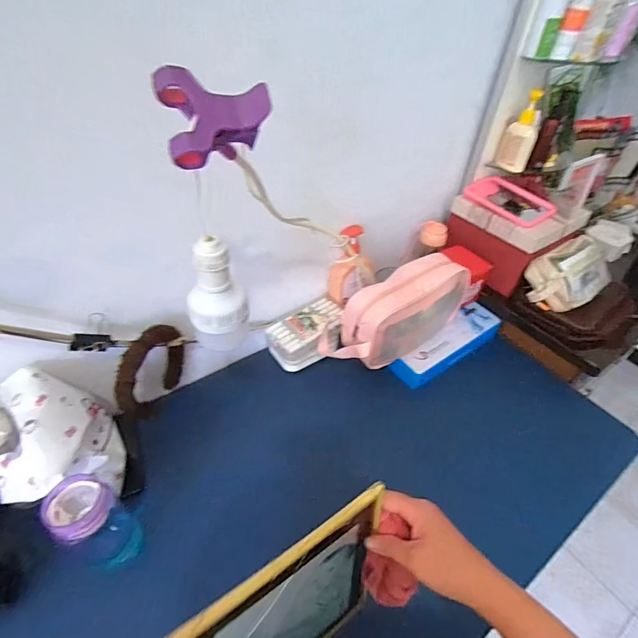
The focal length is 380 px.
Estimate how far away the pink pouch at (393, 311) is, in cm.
73.1
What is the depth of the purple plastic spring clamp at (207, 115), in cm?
31.4
